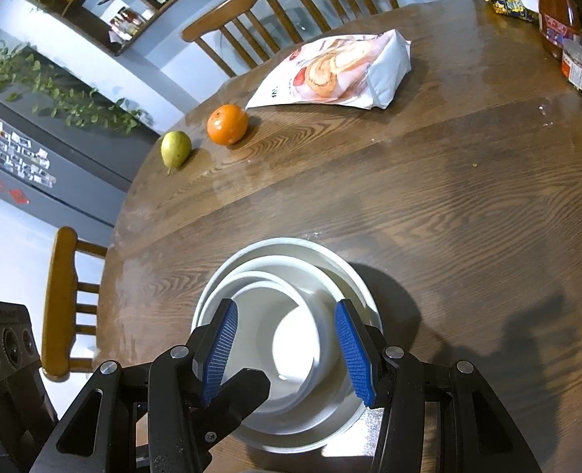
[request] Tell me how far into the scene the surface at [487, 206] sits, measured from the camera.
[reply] 14.2 centimetres
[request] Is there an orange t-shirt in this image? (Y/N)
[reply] N
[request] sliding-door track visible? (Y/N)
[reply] N
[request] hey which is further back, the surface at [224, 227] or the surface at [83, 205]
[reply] The surface at [83, 205]
